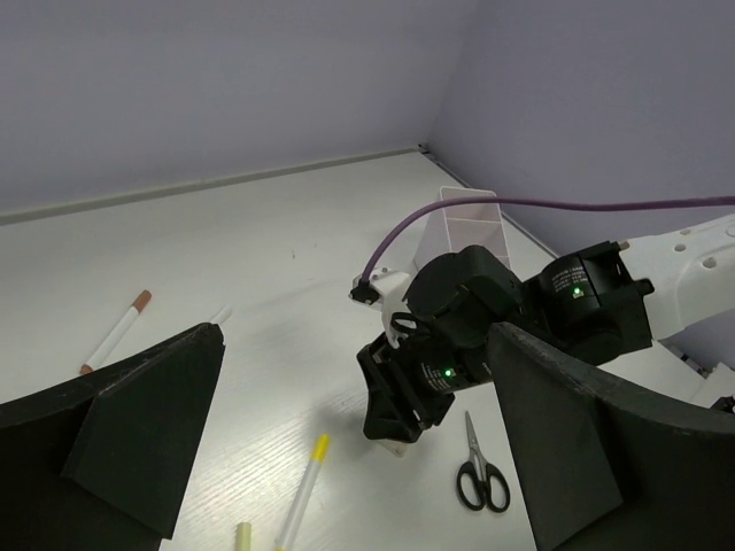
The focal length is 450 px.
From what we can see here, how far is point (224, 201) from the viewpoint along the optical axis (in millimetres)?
713

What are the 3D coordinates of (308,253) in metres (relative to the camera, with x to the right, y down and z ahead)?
(-0.094, -0.043, 0.676)

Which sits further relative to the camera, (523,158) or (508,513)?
(523,158)

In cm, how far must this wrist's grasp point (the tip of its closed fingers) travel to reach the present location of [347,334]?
43.6

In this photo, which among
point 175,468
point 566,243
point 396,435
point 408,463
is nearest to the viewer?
point 175,468

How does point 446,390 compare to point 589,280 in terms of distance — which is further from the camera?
point 446,390

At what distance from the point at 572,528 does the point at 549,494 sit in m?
0.012

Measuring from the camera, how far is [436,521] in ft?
1.446

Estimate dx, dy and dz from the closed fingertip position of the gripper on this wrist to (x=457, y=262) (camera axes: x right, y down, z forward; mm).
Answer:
(69, -31, 180)

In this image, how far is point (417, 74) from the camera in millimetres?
910

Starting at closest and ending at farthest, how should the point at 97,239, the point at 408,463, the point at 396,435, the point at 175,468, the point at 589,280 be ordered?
the point at 175,468, the point at 589,280, the point at 396,435, the point at 408,463, the point at 97,239

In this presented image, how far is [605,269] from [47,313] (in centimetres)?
55.6

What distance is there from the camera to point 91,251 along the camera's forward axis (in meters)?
0.570

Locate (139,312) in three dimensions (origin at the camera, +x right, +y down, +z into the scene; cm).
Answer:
(-27.0, 3.6, 52.2)

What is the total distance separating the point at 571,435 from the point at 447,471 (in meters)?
0.430

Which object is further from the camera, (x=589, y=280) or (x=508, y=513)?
(x=508, y=513)

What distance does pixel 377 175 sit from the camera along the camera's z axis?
2.940 feet

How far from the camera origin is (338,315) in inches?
23.73

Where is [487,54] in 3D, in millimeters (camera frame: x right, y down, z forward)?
(234, -457, 895)

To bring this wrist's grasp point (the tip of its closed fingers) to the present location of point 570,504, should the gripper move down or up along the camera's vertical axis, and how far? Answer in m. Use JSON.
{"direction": "down", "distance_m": 0.030}

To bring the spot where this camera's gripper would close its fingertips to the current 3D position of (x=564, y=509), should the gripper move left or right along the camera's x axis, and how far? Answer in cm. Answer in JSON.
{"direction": "right", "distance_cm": 4.7}

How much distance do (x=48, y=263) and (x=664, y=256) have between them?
639mm

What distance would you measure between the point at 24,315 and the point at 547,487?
0.564m

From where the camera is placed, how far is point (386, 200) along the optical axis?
0.841 m

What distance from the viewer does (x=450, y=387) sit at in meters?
0.382

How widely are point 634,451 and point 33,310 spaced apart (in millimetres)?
590

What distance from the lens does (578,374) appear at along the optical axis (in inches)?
3.77
